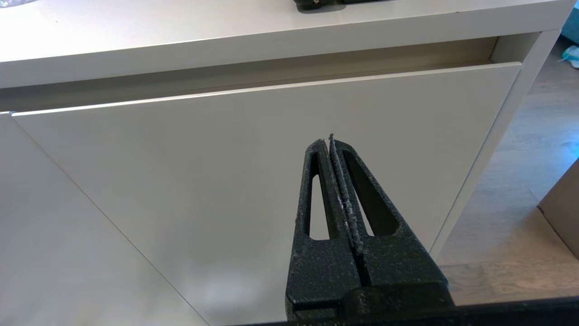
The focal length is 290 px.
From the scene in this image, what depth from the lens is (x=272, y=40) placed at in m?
0.228
